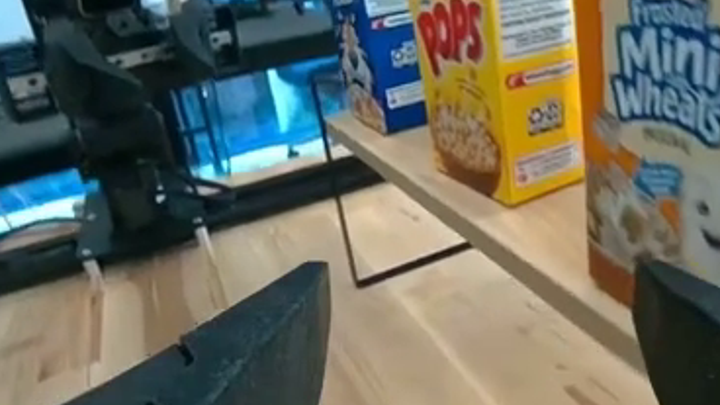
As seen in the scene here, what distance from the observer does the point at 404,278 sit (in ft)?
1.750

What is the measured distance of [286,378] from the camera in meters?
0.086

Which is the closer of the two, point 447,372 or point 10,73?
point 447,372

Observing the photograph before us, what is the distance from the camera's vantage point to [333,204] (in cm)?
71.4

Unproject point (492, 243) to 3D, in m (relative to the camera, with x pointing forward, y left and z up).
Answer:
(0.257, -0.055, -0.017)

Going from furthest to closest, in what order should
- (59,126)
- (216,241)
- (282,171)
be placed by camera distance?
(59,126), (282,171), (216,241)

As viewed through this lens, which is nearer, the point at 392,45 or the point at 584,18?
the point at 584,18

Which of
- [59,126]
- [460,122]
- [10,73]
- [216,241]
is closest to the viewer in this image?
[460,122]

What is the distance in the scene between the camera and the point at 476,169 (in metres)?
0.292

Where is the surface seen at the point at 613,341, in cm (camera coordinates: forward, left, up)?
(19.0, -7.8, -4.3)

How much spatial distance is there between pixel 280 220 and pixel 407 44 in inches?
13.75

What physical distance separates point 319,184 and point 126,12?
30.0 cm

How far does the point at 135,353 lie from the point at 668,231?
443 millimetres

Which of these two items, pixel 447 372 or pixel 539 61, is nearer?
pixel 539 61

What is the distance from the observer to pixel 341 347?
0.463 metres

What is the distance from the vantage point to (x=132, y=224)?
67.4 cm

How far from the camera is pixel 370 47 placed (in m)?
0.385

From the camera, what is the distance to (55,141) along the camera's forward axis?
0.978 metres

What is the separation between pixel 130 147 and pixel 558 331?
17.34 inches

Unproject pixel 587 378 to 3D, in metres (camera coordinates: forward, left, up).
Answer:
(0.380, -0.141, -0.108)

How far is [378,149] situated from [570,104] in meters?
0.144

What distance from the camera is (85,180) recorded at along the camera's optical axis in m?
0.650

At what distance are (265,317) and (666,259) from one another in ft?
0.415
